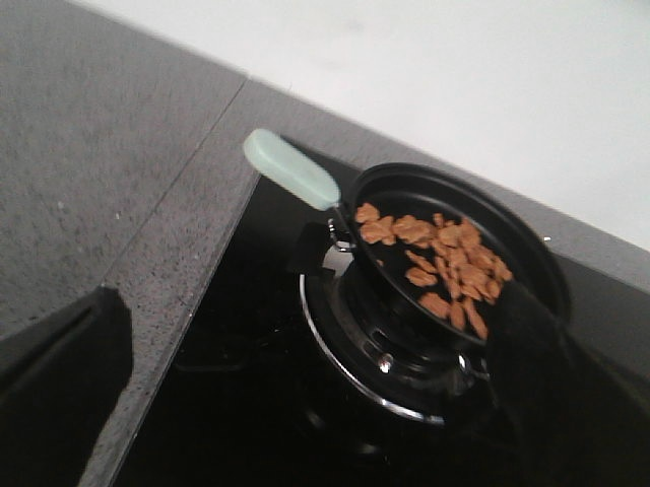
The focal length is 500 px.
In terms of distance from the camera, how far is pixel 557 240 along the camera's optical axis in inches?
22.86

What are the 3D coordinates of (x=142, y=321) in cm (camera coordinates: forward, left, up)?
(30.9, 11.3, -6.2)

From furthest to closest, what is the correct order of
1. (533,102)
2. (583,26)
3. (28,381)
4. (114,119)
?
(533,102)
(583,26)
(114,119)
(28,381)

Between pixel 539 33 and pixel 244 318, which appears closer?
pixel 244 318

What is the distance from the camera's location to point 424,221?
1.244 ft

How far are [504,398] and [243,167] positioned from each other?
0.384 m

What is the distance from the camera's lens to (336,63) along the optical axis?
0.560 meters

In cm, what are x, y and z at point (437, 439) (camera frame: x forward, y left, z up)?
(32.6, -7.2, -14.2)

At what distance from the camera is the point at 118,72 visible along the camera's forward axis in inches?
19.14

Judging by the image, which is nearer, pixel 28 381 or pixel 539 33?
pixel 28 381

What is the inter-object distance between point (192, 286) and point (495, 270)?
0.685 feet

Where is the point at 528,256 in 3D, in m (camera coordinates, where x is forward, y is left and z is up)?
(0.380, -0.154, -0.027)

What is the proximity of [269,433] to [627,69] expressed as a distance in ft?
1.622

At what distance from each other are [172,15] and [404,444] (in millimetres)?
492

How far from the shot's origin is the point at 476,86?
1.804 ft

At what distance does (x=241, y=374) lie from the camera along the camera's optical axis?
0.306 m

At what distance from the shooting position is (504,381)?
0.096 metres

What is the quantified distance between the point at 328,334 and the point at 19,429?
0.277 m

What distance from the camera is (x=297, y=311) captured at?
35.6 cm

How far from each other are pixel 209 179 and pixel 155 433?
0.220 metres

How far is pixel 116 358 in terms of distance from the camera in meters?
0.091

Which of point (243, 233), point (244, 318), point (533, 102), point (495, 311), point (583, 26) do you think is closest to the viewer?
point (495, 311)

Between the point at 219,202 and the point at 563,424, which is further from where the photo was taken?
the point at 219,202
